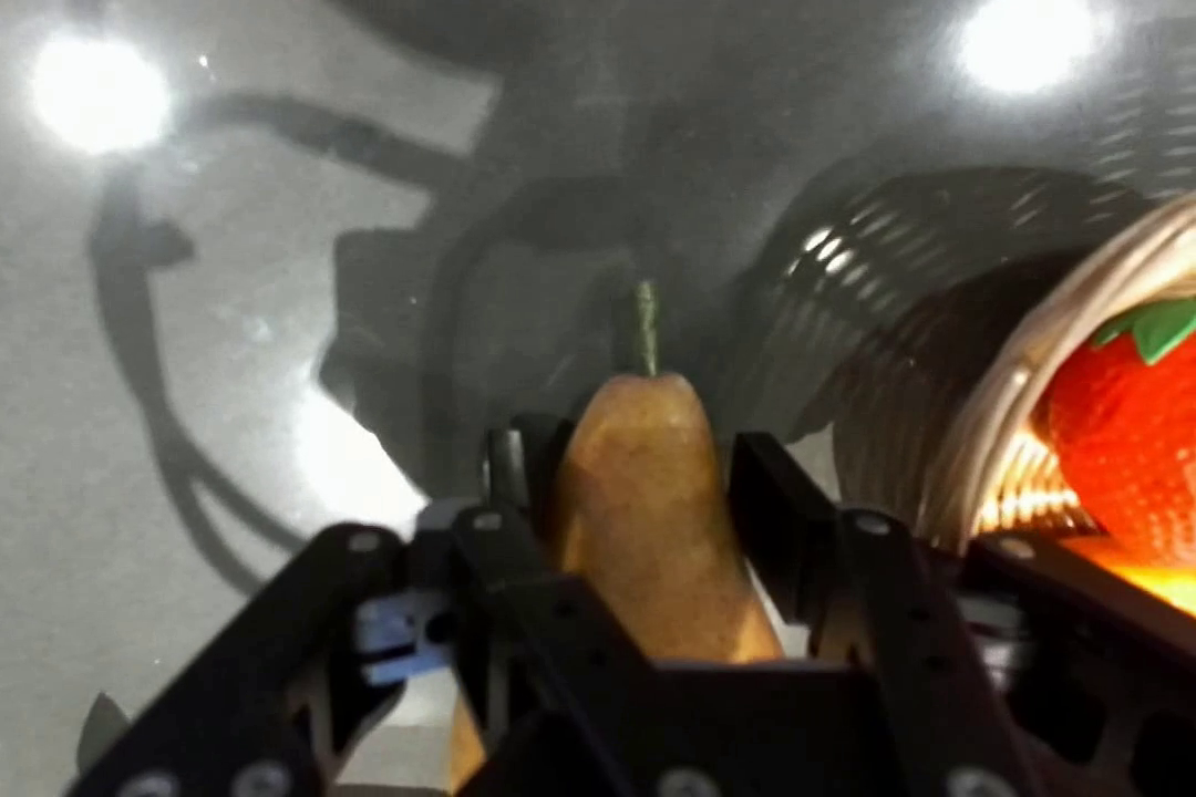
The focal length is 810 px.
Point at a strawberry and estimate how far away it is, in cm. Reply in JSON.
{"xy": [1131, 443], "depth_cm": 14.3}
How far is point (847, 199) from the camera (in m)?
0.168
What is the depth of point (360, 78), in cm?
15.8
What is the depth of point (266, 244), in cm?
16.6
